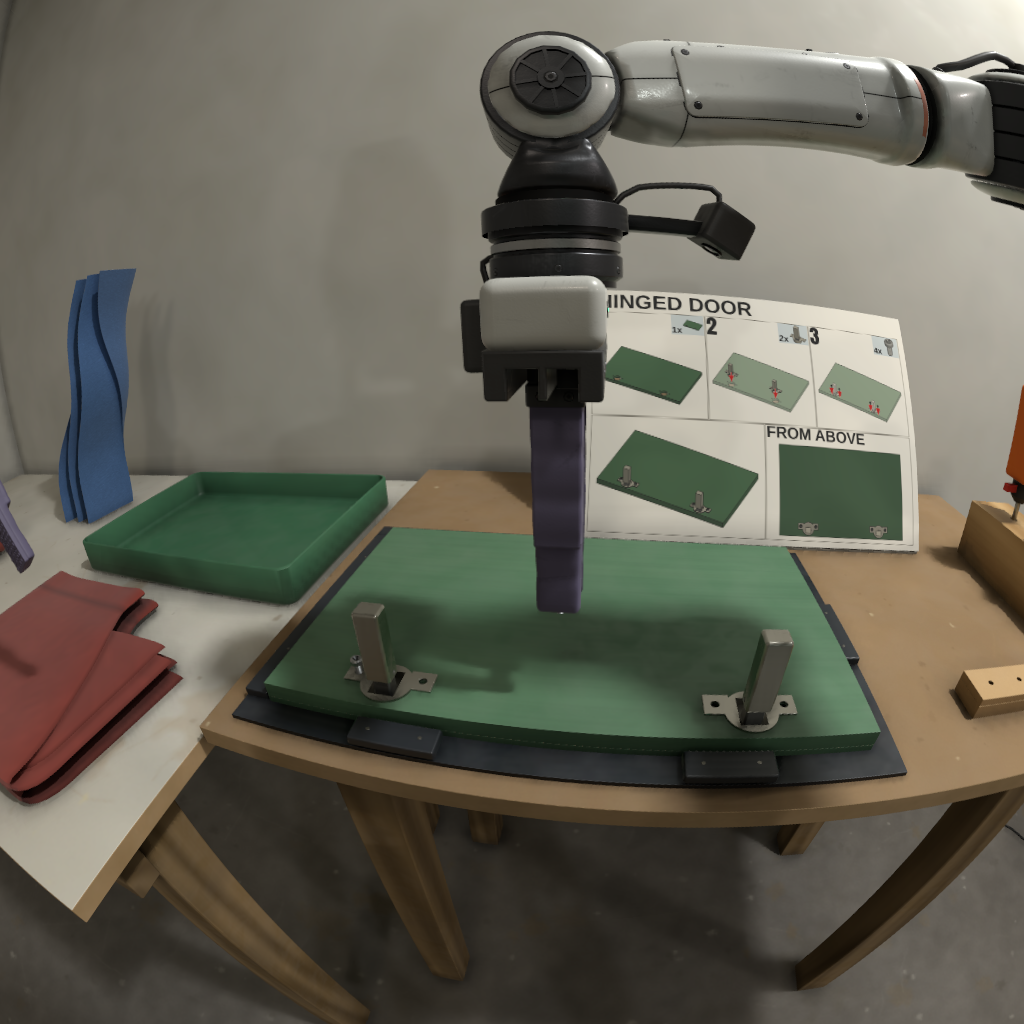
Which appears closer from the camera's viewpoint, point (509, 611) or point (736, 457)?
point (509, 611)

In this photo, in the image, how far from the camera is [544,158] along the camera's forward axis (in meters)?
0.186

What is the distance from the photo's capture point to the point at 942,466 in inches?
25.87

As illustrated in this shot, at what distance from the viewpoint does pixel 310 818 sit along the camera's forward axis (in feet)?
3.433

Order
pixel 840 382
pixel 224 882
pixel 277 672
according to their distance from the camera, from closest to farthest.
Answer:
pixel 277 672, pixel 224 882, pixel 840 382

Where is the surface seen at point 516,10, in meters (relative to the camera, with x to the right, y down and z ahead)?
(0.006, -0.719, 0.508)

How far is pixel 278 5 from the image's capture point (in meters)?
0.525

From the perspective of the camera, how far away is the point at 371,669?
31.6 cm

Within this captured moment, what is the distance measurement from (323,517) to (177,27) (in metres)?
1.021

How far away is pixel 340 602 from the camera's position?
42.8 centimetres

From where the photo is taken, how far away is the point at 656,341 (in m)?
0.575

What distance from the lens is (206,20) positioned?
53.8 centimetres

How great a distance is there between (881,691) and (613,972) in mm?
830

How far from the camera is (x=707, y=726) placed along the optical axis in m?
0.287

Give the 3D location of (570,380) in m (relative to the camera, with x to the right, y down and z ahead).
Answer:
(0.025, -0.056, 0.217)

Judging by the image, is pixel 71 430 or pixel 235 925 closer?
pixel 235 925

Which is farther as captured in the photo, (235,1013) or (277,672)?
(235,1013)

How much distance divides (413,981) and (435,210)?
1.316m

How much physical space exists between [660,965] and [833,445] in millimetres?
960

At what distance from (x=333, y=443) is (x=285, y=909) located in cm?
97.1

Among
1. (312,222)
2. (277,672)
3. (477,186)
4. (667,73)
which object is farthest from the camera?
(312,222)

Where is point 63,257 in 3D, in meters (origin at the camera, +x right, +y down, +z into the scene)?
(-1.012, -0.574, 0.775)

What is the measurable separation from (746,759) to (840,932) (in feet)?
2.386
